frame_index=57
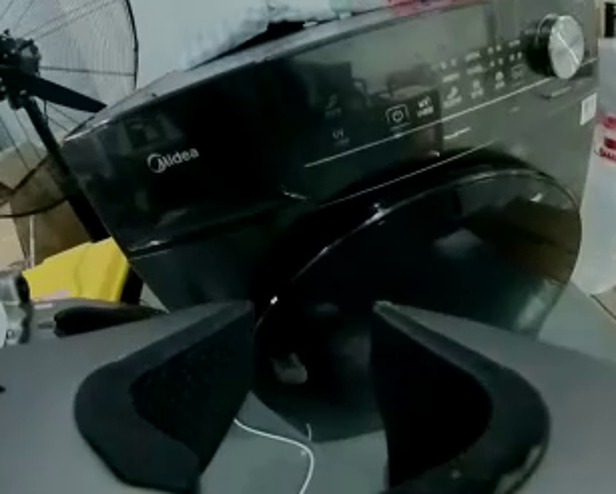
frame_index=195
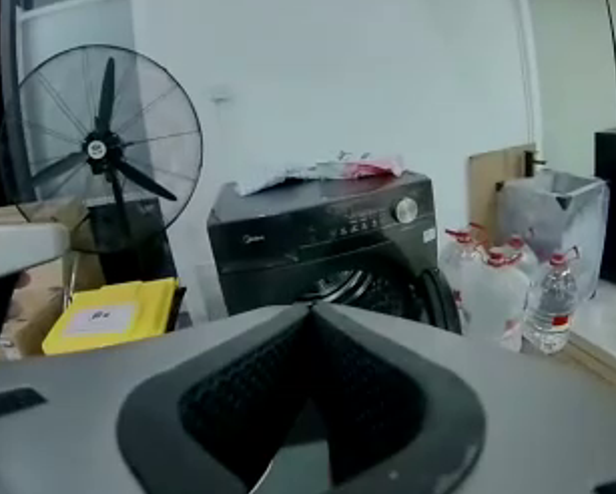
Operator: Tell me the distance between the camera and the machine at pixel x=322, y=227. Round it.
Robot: 0.72 meters.
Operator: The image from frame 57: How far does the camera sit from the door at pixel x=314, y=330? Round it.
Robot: 0.32 meters.
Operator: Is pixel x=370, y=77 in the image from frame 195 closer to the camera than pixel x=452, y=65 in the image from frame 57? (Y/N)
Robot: N.
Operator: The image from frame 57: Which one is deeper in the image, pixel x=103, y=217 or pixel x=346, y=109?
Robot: Pixel x=103, y=217.
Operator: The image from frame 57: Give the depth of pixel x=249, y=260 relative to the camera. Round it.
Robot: 0.30 meters.
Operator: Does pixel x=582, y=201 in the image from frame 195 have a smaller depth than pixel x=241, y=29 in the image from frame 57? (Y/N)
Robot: N.
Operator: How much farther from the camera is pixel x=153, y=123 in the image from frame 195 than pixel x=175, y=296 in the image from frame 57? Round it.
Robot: 0.72 meters.
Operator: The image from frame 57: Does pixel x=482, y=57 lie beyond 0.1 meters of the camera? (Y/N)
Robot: Y.
